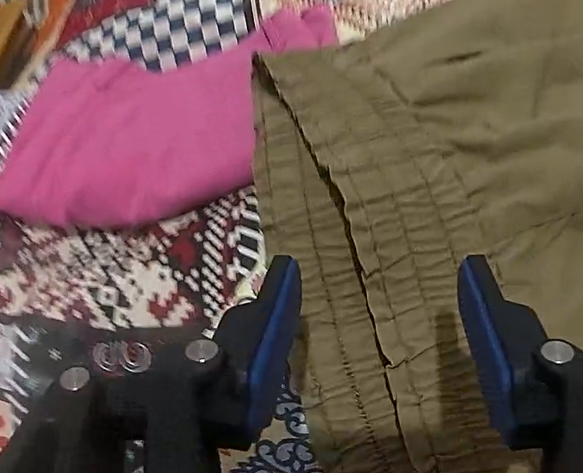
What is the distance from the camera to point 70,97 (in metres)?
0.303

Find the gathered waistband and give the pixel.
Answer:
[348,268]

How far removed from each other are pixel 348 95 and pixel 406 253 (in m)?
0.084

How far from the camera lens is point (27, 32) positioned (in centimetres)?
54.3

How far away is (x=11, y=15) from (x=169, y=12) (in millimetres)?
355

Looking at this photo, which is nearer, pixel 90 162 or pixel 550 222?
pixel 550 222

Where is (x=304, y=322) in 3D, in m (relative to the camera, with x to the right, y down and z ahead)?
(0.004, 0.031, 0.160)

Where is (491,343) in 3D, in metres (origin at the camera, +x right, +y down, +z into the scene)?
(0.039, 0.023, 0.082)

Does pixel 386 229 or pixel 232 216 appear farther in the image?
pixel 232 216

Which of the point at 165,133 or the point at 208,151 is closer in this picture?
the point at 208,151

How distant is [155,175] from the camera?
0.246m

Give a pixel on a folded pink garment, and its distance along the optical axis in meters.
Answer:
[139, 139], 0.268 meters

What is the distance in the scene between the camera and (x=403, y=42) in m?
0.224

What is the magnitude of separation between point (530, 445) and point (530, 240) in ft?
0.377

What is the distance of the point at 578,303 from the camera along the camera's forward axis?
0.141 metres

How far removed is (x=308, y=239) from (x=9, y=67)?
0.560m

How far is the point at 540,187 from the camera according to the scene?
0.164 meters

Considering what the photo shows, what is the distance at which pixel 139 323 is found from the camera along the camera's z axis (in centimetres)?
21.4

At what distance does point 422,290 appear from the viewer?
6.03 inches
